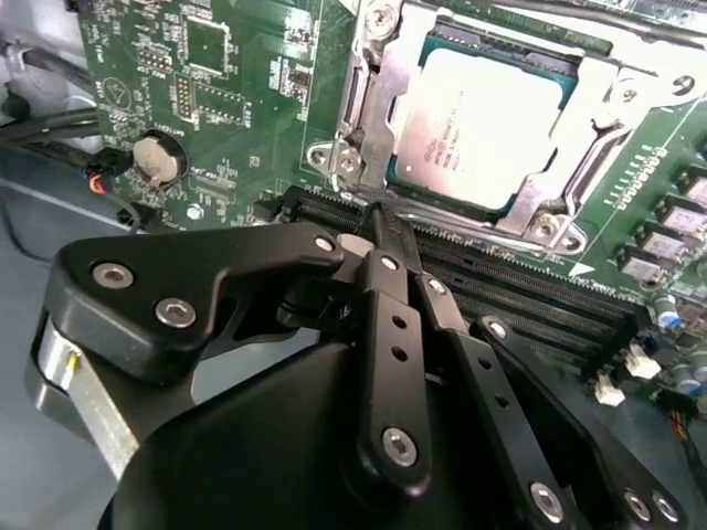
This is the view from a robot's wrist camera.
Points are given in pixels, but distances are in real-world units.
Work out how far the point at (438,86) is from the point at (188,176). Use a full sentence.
The direct distance between the point at (438,86) and the point at (188,176) works out to 11.3 cm.
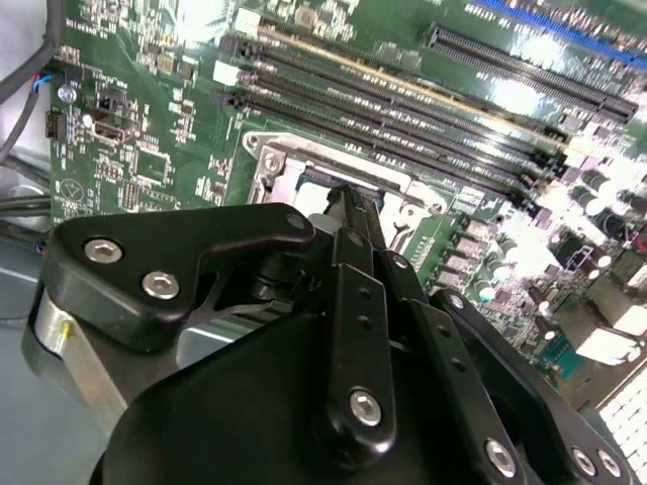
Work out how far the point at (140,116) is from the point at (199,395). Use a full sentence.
The direct distance between the point at (140,116) and the point at (199,395) works out to 16.6 cm.
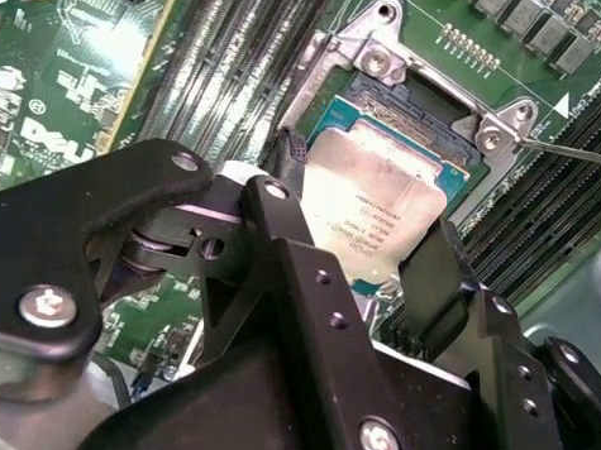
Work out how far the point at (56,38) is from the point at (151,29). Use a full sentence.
The direct distance between the point at (56,38) and the point at (151,29) works out to 3.1 cm.
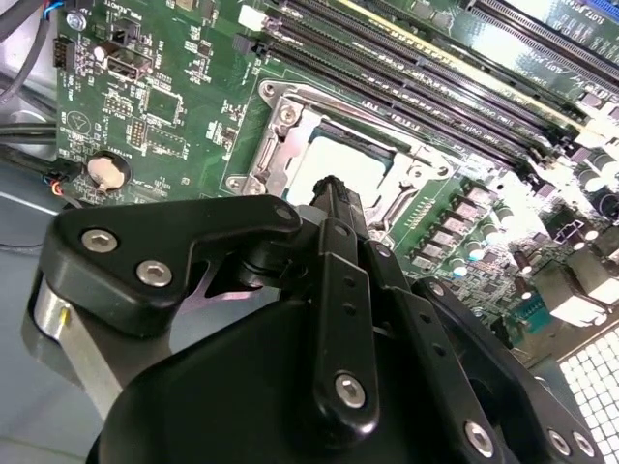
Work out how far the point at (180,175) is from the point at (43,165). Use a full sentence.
The direct distance between the point at (180,175) and the point at (43,165) works out to 9.6 cm.
